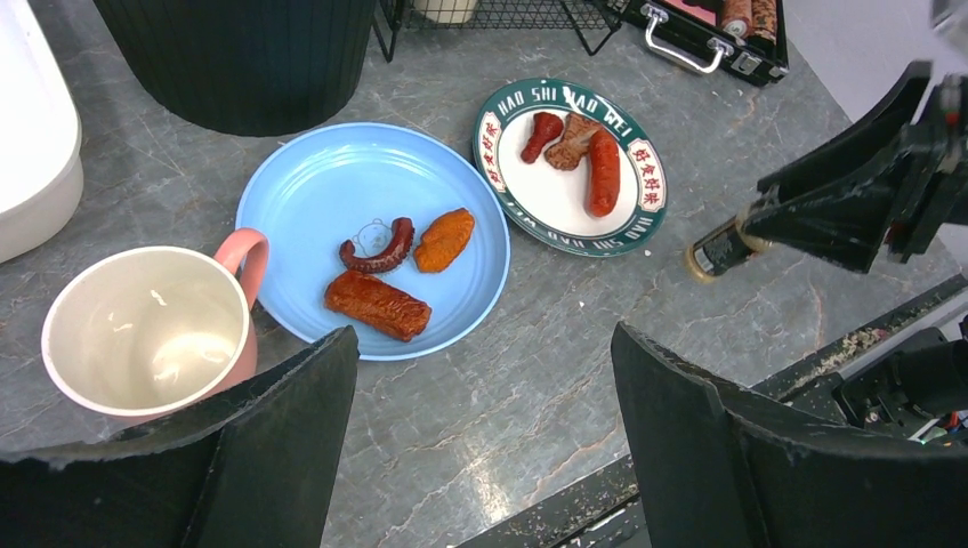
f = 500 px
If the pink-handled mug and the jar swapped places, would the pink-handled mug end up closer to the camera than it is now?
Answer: no
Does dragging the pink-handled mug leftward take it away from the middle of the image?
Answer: yes
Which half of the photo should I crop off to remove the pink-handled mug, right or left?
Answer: left
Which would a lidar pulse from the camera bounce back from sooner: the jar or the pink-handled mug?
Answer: the pink-handled mug
